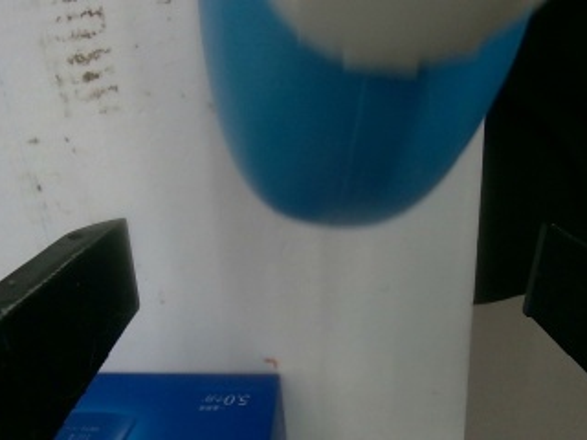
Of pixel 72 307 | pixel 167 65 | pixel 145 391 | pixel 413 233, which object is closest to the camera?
pixel 72 307

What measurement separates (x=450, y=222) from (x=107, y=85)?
9.29 inches

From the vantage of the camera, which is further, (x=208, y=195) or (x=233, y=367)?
(x=233, y=367)

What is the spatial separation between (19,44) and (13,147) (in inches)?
2.59

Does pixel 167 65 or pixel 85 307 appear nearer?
pixel 85 307

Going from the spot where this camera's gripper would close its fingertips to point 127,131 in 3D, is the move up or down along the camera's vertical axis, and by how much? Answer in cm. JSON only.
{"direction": "up", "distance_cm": 6.5}

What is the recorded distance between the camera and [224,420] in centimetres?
26.0

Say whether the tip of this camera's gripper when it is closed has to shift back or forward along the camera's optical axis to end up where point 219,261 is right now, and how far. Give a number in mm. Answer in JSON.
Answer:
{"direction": "forward", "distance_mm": 165}

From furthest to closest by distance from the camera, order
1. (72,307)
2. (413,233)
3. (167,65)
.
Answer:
(413,233) > (167,65) > (72,307)

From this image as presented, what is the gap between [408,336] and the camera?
0.943 ft

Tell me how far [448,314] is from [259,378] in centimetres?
14.6

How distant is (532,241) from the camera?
0.343m

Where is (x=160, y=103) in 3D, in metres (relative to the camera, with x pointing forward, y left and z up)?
(0.249, 0.084, 0.073)

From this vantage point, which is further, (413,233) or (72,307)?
(413,233)

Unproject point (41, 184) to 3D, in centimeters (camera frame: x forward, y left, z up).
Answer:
(27.0, 17.3, 2.5)

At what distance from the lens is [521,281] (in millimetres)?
362

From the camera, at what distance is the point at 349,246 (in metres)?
0.270

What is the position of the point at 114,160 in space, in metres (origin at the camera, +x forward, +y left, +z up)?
(0.262, 0.118, 0.039)

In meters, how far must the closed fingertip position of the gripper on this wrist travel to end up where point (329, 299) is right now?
0.176

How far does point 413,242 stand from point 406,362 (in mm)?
94

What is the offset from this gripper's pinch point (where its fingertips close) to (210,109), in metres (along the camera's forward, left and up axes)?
(0.135, 0.061, 0.077)

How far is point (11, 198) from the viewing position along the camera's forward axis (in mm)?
275

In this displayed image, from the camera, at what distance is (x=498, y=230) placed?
343 mm

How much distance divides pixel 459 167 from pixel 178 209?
7.27 inches

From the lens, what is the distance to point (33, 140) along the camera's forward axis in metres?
0.261

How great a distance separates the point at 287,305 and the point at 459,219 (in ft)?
0.430

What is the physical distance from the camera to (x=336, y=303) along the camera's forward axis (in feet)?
0.928
